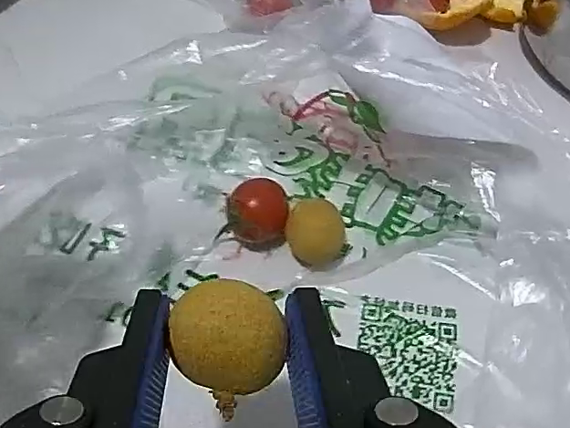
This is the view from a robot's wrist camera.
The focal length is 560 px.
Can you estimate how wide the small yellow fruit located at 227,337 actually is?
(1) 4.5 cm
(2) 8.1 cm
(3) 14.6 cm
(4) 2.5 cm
4
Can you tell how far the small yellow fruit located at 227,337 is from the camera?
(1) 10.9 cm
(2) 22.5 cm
1
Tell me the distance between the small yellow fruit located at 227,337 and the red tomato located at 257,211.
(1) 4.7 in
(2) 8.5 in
1
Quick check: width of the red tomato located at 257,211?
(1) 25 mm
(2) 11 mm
1
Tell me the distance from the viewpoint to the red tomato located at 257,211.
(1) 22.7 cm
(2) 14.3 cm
1
